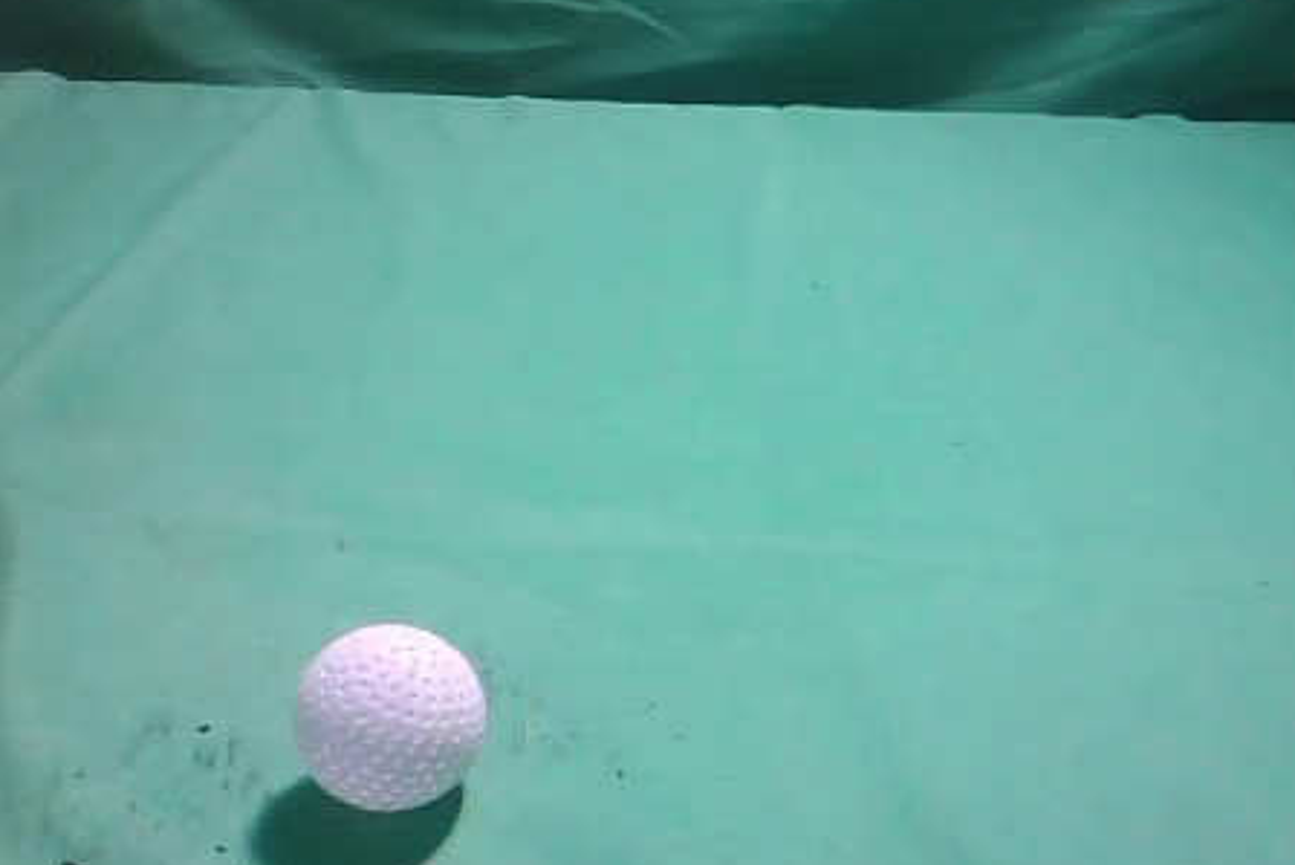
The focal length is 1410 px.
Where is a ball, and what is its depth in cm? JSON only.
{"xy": [391, 718], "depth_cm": 28.2}
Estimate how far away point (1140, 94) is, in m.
0.667
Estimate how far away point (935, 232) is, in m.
0.543
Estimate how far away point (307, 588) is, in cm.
36.8
